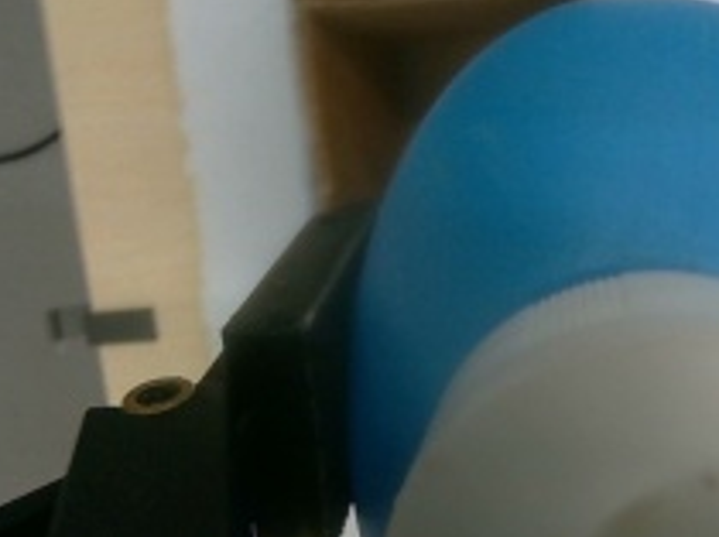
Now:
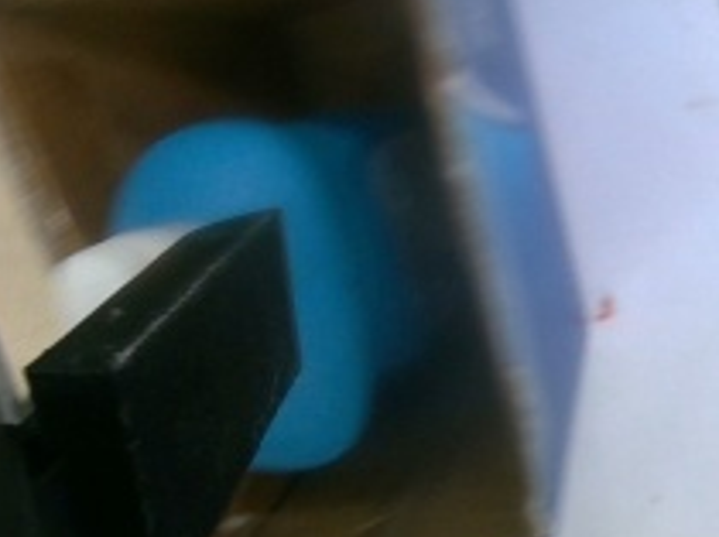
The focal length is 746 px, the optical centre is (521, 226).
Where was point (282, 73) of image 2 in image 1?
[397, 83]
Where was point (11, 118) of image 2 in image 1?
[310, 83]
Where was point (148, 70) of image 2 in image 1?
[352, 66]
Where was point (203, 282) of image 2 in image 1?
on the gripper
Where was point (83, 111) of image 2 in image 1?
[332, 86]
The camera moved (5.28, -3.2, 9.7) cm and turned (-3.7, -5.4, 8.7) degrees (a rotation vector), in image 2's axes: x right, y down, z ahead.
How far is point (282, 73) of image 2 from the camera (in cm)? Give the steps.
Same point in image 1: (397, 83)
Lens distortion: small
Corrected for the turn = (397, 83) rotated by (3.7, 5.4, -8.7) degrees = (443, 50)
Parallax in x = 443 - 282 = 161 px
Pixels from centre = 443 - 521 = -78 px
Depth = (focal length · move right - pixels from centre · move ahead) / parallax = (746 · 5.28 - (-78) · 9.7) / 161 = (3938.88 - (-756.6)) / 161 = 4695.48 / 161 = 29.2 cm
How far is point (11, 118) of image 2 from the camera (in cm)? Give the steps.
Same point in image 1: (310, 83)
Lens distortion: small
Corrected for the turn = (310, 83) rotated by (3.7, 5.4, -8.7) degrees = (359, 65)
Parallax in x = 359 - 11 = 348 px
Pixels from centre = 359 - 521 = -162 px
Depth = (focal length · move right - pixels from centre · move ahead) / parallax = (746 · 5.28 - (-162) · 9.7) / 348 = (3938.88 - (-1571.4)) / 348 = 5510.28 / 348 = 15.8 cm
